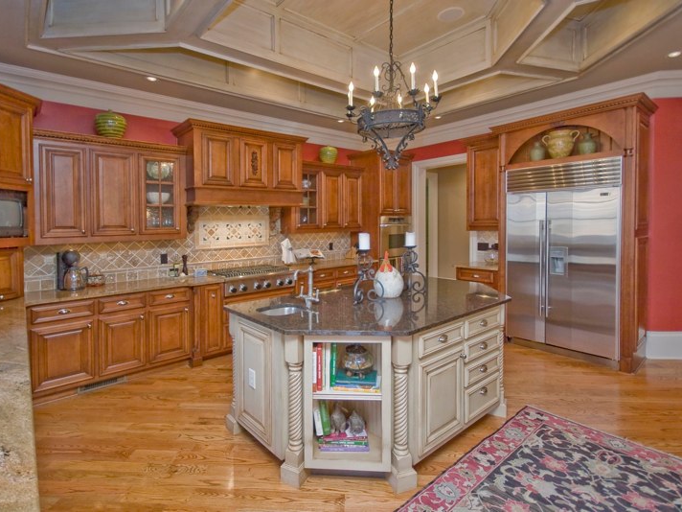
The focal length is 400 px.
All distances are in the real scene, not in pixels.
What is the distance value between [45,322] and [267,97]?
9.78 ft

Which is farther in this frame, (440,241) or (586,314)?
(440,241)

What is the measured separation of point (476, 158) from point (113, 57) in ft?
13.2

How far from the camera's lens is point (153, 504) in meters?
2.04

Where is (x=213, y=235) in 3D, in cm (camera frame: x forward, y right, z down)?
(460, -148, -24)

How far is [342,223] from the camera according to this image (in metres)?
5.63

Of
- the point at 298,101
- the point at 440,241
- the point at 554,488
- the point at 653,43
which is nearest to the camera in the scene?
the point at 554,488

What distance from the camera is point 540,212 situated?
4317 mm

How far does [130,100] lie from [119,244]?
1.44 metres

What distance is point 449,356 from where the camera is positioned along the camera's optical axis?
2431 millimetres

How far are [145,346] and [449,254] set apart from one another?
5410 mm

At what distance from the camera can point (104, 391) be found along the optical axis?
3392 mm

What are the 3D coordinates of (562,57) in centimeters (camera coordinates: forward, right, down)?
(371, 201, -181)

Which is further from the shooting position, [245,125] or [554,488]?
[245,125]

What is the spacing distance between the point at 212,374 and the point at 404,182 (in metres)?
3.79

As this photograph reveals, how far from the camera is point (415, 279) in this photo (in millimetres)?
3703

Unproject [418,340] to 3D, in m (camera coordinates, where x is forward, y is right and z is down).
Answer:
(2.21, 0.42, 0.46)

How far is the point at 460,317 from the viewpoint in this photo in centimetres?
245

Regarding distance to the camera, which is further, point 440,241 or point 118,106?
point 440,241

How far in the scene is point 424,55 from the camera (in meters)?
4.13

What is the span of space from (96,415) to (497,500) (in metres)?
2.78

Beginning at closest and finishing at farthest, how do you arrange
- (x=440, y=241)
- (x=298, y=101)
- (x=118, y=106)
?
(x=118, y=106)
(x=298, y=101)
(x=440, y=241)

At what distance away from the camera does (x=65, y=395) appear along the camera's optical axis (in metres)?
3.25
